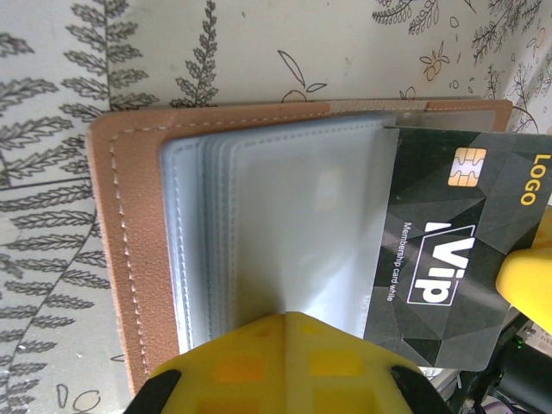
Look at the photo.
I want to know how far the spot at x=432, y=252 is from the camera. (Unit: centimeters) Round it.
Approximately 11 cm.

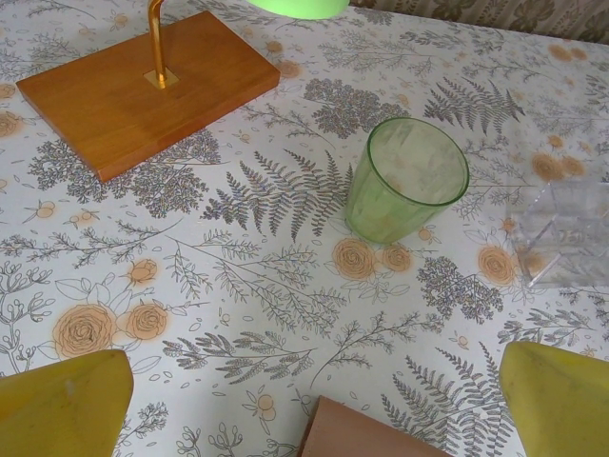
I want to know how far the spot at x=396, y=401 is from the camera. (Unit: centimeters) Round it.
Approximately 28 cm.

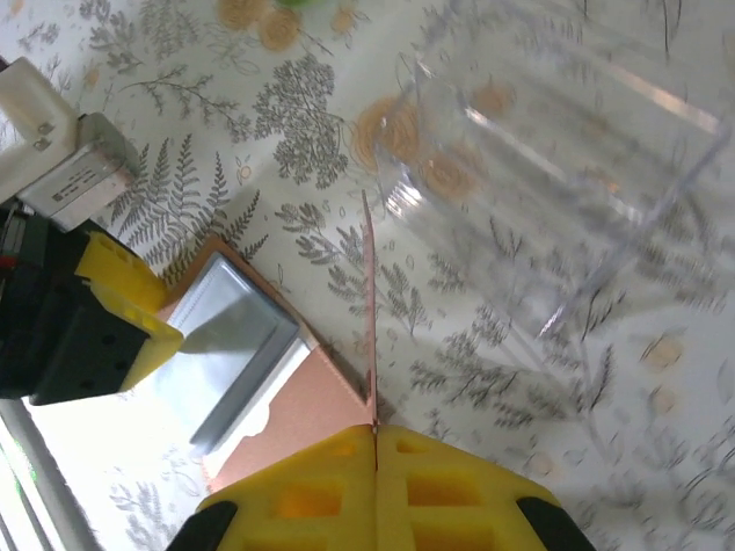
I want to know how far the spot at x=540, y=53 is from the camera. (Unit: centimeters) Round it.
Approximately 21 cm.

